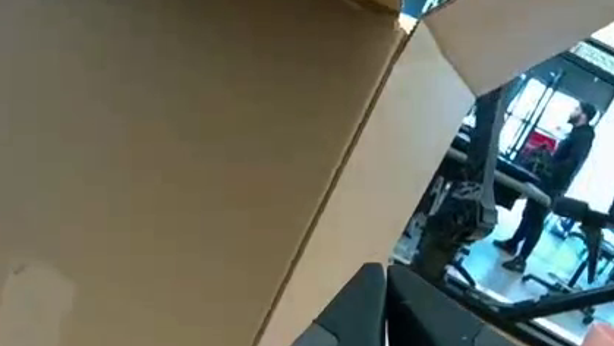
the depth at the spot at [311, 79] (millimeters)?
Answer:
196 millimeters.
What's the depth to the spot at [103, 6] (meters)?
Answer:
0.242 meters.
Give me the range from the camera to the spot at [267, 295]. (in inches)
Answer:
8.2 inches.
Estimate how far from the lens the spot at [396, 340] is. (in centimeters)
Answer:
8.8 centimeters.
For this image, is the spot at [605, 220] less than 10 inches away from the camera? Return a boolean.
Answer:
False
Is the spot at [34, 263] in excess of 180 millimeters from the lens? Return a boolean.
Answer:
True
